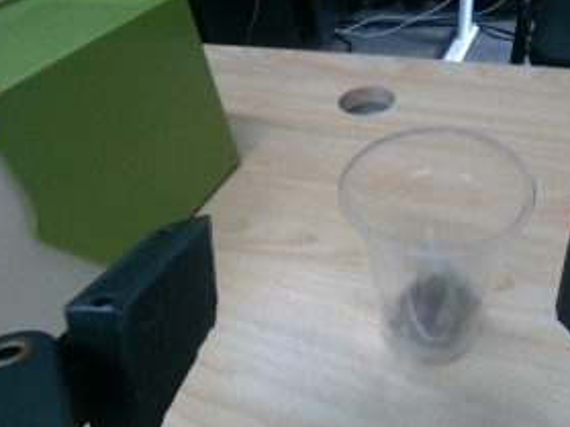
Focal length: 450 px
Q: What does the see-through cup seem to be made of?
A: The cup seems to be made of clear plastic.
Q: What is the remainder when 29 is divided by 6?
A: The remainder is 5.
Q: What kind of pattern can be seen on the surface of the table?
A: A light wood grain
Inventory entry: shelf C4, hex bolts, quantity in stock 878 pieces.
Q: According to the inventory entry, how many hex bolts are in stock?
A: There are 878 pieces of hex bolts in stock.
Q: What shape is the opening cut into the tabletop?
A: Round
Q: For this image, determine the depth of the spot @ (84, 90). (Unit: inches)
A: 9.0 inches
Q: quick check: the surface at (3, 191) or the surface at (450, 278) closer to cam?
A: The surface at (450, 278)
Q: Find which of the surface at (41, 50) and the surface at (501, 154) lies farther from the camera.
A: The surface at (41, 50)
